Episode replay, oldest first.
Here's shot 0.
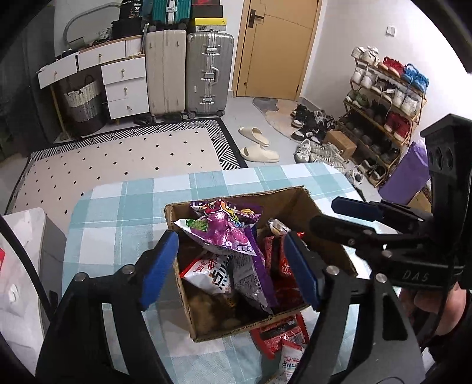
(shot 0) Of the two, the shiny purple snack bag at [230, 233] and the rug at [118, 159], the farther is the rug.
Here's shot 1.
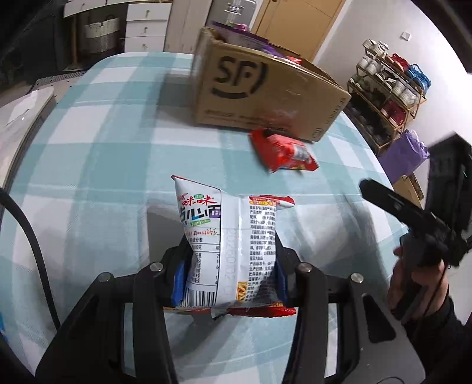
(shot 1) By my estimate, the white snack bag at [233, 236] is 8.8 cm from the camera.
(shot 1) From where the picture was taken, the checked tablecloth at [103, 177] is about 13.5 cm away.
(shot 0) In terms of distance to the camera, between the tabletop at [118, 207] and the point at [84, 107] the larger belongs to the point at [84, 107].
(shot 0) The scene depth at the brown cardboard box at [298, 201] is 27.6 cm.
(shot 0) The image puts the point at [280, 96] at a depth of 226.6 cm.
